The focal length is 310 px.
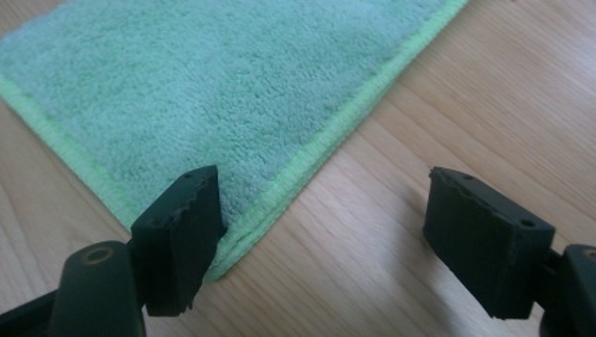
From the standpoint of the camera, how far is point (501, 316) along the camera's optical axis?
0.07 metres

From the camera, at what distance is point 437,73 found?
0.13 meters

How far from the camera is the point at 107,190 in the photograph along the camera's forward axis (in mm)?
96

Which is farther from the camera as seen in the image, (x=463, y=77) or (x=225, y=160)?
(x=463, y=77)

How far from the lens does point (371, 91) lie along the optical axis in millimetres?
107

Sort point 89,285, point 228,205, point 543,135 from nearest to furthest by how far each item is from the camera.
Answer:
1. point 89,285
2. point 228,205
3. point 543,135

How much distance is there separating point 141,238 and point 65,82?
88mm

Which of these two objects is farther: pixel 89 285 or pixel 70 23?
pixel 70 23

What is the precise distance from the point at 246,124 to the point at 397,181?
0.06m

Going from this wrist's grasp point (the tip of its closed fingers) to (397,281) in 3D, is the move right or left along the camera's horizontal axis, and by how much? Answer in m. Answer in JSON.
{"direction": "right", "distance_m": 0.024}

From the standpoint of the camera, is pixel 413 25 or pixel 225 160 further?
pixel 413 25

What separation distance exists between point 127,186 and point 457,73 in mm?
134

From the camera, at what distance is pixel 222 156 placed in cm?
9.8

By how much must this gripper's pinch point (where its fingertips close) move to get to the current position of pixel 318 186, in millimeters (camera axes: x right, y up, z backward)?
(-1, 0, 3)

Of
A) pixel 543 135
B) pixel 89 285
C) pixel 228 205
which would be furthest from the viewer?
pixel 543 135

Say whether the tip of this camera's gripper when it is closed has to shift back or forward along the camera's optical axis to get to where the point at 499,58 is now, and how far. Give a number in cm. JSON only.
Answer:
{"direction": "forward", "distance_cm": 1.9}

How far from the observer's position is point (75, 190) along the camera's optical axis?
111 millimetres

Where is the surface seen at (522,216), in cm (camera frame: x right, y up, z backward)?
(4.7, -1.0, -6.3)

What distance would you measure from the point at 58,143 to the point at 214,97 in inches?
2.29

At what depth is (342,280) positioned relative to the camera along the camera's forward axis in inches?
3.90

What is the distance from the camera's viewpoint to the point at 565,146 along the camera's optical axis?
0.382 ft

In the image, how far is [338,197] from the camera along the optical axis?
10.9cm

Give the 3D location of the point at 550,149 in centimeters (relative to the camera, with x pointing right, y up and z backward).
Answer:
(9.7, 0.7, -11.6)

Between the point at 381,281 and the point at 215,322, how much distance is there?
0.05 metres

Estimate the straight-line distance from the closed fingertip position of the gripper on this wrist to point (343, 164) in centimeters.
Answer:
1.1

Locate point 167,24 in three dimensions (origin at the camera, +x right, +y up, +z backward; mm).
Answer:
(-53, 59, -125)
